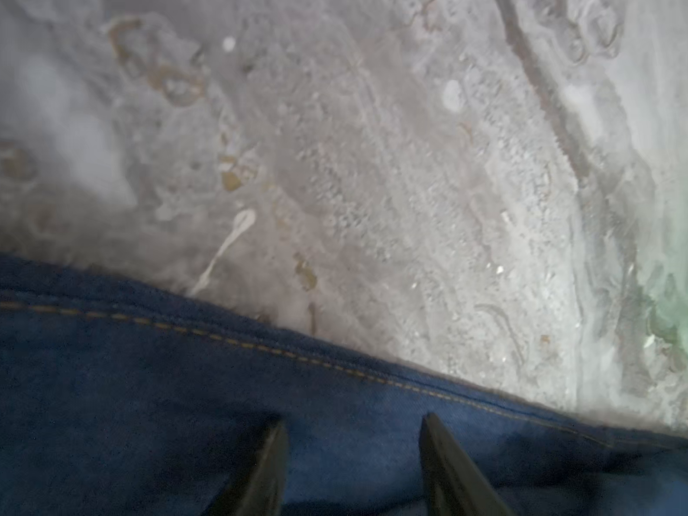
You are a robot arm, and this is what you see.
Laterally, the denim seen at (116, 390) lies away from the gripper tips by 61 mm left.
